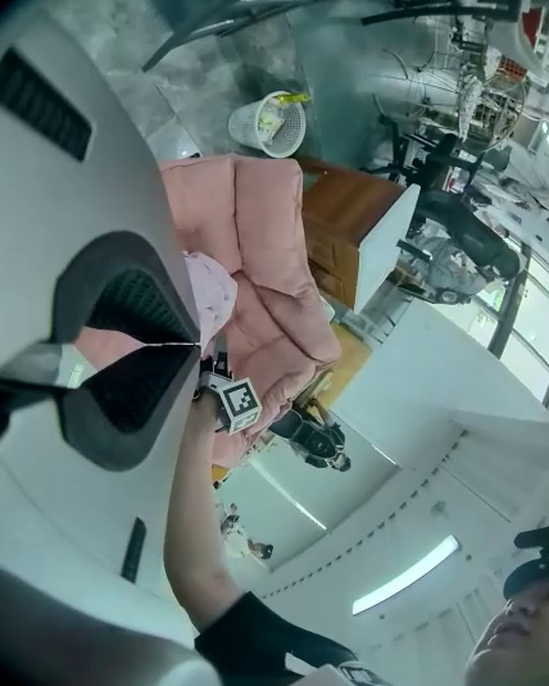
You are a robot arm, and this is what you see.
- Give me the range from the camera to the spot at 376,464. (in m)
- 2.56 metres
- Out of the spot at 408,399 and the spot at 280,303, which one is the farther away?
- The spot at 408,399
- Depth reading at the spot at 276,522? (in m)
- 2.95 metres
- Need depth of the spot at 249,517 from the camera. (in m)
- 3.14 metres
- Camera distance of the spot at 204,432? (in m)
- 0.33 metres
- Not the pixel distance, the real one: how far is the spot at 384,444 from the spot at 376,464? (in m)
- 0.40 metres
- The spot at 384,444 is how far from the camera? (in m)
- 2.52 metres
